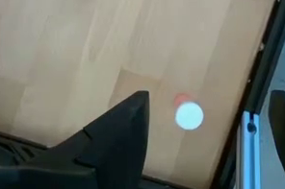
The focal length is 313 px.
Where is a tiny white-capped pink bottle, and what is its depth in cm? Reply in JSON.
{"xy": [189, 115], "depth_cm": 30.5}
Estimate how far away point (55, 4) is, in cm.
34.4
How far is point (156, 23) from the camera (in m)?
0.359
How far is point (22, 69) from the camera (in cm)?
34.4
